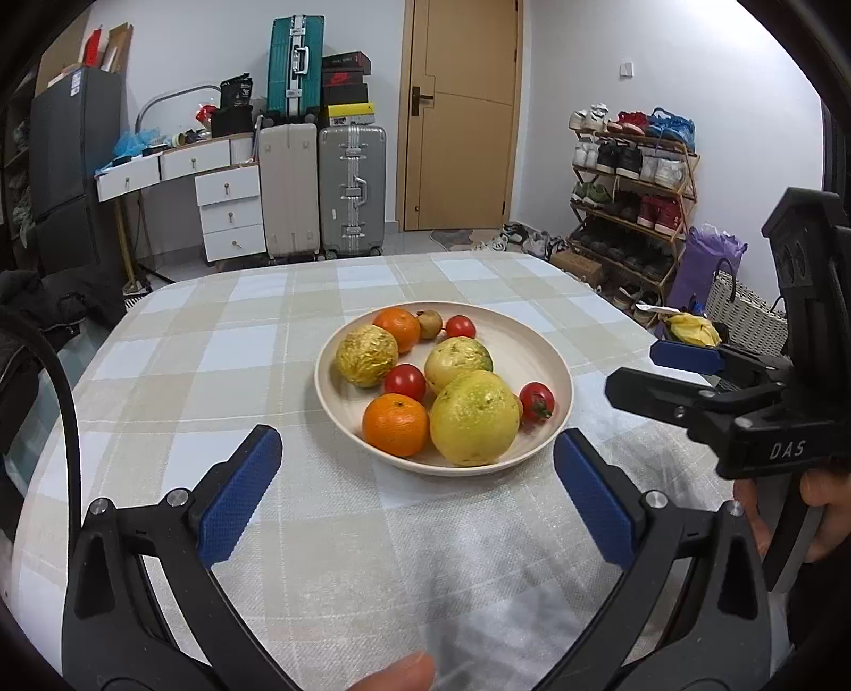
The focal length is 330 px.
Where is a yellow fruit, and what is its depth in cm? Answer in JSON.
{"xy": [367, 353], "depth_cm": 26.1}
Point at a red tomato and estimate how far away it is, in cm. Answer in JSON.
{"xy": [406, 380], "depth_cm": 25.1}
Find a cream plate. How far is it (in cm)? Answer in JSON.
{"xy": [524, 356], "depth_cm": 32.6}
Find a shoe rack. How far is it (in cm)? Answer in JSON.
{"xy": [651, 142], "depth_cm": 114.9}
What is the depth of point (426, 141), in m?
2.67
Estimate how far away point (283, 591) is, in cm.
13.2
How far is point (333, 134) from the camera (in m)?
1.69
